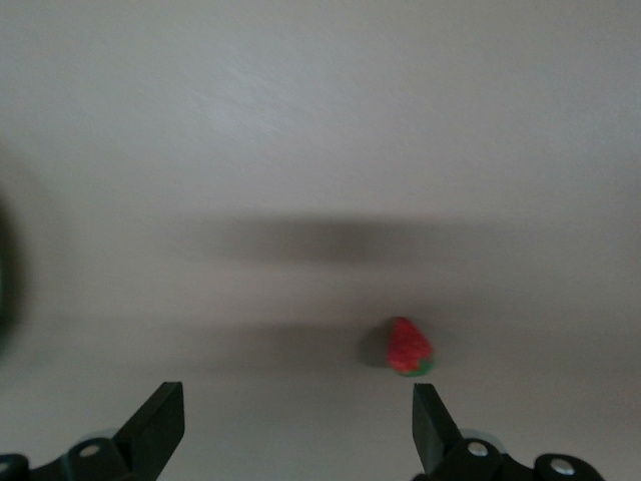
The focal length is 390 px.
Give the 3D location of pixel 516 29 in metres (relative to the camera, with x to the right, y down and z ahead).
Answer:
(0.121, -0.135, 0.241)

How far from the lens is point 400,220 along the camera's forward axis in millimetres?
261

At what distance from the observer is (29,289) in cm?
25.7

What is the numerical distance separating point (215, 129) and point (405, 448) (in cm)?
26.8

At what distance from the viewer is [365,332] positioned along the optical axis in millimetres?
275

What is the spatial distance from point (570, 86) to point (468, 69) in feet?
0.23

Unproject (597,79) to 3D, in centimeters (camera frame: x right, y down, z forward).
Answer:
(17.7, -10.7, 24.9)

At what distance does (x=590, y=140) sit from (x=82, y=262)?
1.141 feet

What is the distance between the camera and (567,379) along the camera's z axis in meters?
0.29

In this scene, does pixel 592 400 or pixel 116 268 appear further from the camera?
pixel 592 400

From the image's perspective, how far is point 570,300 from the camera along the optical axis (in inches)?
10.96

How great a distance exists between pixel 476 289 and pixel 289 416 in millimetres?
164

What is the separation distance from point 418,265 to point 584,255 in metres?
0.12

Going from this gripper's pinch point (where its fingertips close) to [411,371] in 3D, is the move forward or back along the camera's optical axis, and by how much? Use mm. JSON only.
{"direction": "forward", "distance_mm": 91}

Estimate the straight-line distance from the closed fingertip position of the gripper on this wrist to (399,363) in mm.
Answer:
110

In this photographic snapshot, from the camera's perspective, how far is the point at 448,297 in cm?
27.3

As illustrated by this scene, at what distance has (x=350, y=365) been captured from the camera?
28.0cm

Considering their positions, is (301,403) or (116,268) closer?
(116,268)

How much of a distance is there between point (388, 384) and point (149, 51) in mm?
272

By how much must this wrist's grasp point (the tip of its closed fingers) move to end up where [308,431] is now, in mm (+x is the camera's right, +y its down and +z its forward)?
(-1, 77, 124)

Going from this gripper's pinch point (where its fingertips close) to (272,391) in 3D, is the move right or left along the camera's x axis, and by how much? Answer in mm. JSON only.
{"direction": "left", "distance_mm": 26}

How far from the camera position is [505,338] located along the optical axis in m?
0.28

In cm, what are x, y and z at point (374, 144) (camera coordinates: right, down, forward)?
(3.3, -6.5, 25.1)

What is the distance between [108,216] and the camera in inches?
9.90

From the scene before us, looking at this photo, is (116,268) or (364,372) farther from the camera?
(364,372)
